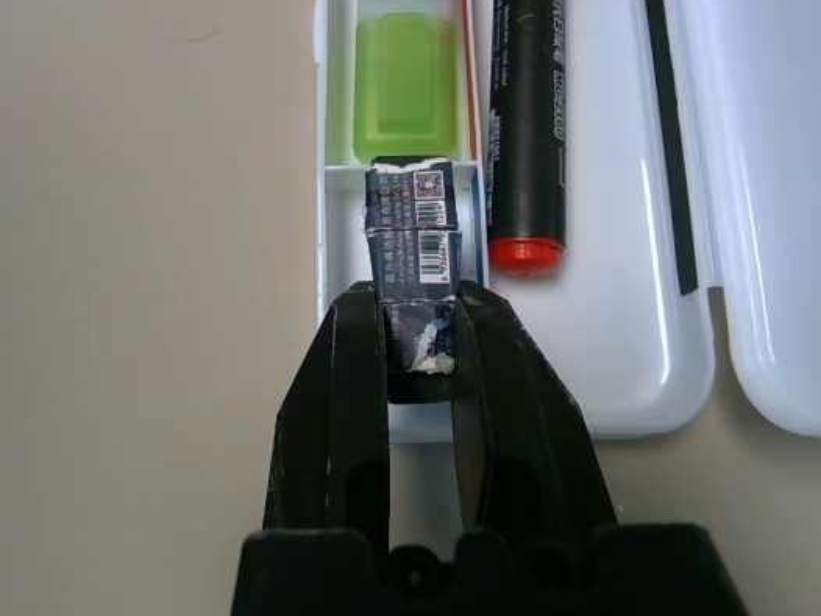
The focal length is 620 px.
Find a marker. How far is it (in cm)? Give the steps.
Location: (529, 81)
Edge pixels: (490, 84), (565, 84)
Size in pixels = 565 − 490 = 75 px
Actual size ≈ 1.8 cm
Distance from the camera = focal length × actual size / size in pixels = 620 × 1.8 / 75 = 14.9 cm
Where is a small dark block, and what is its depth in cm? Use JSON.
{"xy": [414, 228], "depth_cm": 11.2}
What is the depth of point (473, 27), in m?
0.162
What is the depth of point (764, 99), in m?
0.133
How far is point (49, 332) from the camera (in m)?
0.154
